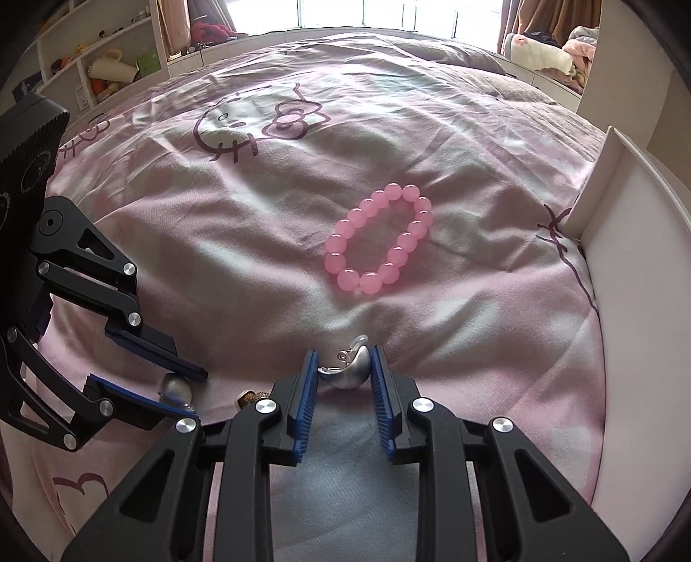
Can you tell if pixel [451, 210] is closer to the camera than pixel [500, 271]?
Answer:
No.
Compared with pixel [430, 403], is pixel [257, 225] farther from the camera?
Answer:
Yes.
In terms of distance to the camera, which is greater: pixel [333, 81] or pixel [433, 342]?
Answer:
pixel [333, 81]
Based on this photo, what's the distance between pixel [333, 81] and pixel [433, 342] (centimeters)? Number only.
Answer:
31.3
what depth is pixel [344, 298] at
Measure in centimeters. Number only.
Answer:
13.9
